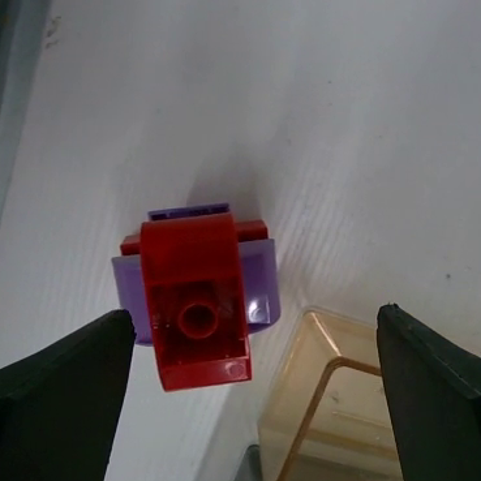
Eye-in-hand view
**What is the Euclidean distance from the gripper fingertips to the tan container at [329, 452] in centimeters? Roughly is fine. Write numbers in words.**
Sixteen centimetres.

